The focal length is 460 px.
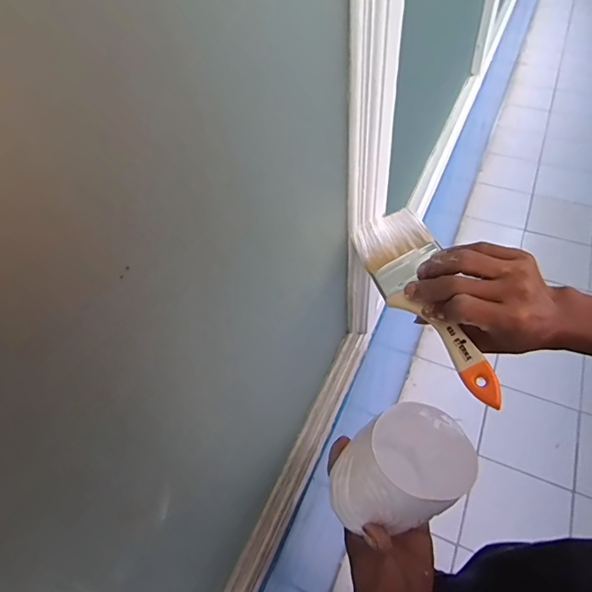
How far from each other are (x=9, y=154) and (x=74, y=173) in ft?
0.217

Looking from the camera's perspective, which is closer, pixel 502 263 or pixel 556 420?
pixel 502 263

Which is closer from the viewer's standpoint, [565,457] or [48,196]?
[48,196]

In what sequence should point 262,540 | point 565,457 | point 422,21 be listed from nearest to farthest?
1. point 262,540
2. point 422,21
3. point 565,457

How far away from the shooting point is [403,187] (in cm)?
121.6

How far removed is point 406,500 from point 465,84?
0.957 metres

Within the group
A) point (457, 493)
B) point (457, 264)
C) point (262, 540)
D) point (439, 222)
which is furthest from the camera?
point (439, 222)

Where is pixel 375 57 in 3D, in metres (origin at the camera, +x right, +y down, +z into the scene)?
(0.058, -0.174, 0.332)

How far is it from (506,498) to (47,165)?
164.9 cm

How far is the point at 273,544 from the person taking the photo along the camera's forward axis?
1.505 ft

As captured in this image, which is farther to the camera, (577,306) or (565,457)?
(565,457)

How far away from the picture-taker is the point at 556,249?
2313 mm

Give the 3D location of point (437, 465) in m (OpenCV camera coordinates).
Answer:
(0.126, 0.151, 0.406)

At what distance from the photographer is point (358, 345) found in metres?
0.597

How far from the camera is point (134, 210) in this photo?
0.583m

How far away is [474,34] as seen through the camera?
3.195 ft

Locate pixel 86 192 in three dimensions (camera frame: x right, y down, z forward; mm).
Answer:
(-252, -125, 547)

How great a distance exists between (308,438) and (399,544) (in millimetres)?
137

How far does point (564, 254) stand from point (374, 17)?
7.777ft

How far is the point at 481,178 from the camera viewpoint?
2668 millimetres

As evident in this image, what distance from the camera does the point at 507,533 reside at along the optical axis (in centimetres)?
148.2

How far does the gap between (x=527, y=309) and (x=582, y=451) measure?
1.625 metres

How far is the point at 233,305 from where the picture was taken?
25.22 inches
